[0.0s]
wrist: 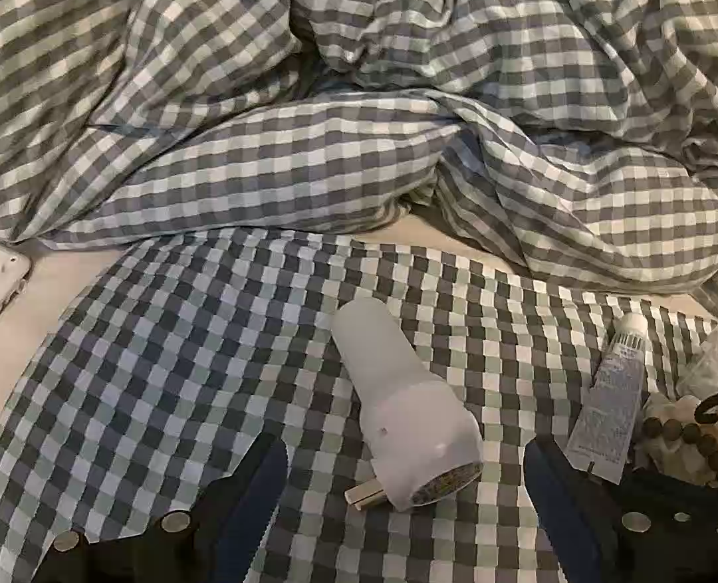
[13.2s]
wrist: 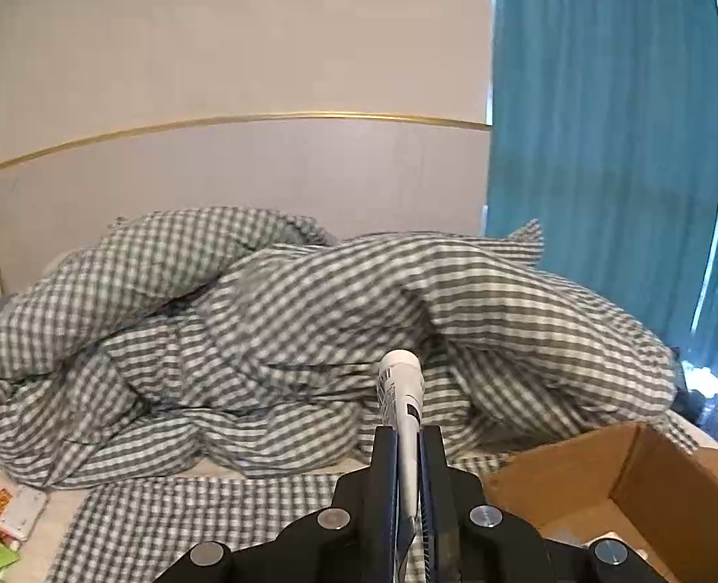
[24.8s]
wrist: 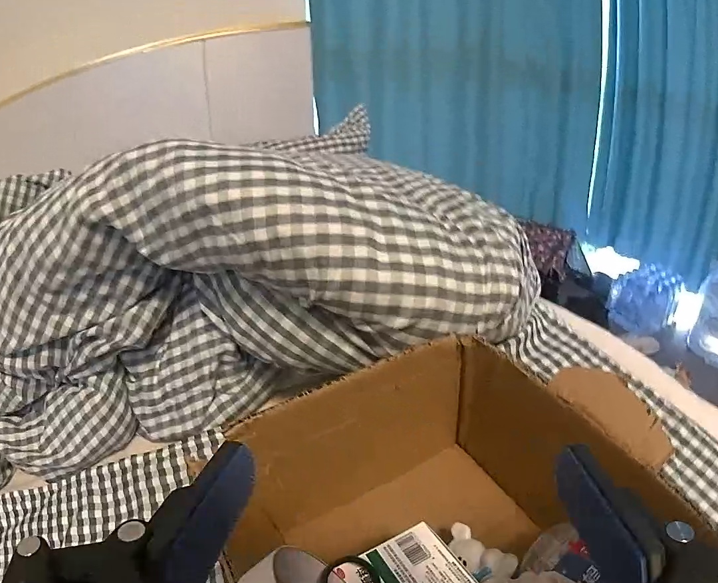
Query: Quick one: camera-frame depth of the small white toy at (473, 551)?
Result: Around 26.3 centimetres.
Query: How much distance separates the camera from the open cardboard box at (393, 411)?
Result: Close to 34.5 centimetres.
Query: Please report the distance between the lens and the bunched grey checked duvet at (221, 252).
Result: Maybe 34.1 centimetres.
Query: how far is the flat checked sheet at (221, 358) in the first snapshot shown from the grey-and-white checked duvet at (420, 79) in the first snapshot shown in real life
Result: Around 20.6 centimetres.
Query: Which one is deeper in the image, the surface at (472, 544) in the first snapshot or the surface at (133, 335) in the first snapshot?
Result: It would be the surface at (133, 335) in the first snapshot.
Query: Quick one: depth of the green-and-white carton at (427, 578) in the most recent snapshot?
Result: 21.1 centimetres from the camera.
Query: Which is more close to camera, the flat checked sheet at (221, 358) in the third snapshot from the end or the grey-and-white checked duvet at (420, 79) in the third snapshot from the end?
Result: The flat checked sheet is closer.
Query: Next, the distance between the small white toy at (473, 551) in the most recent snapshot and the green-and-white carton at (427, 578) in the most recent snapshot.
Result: Somewhere around 7.3 centimetres.
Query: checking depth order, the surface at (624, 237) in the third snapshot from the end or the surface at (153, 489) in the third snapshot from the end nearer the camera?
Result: The closer one is the surface at (153, 489) in the third snapshot from the end.
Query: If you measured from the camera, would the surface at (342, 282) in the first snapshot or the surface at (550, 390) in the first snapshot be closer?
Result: The surface at (550, 390) in the first snapshot, by the look of it.
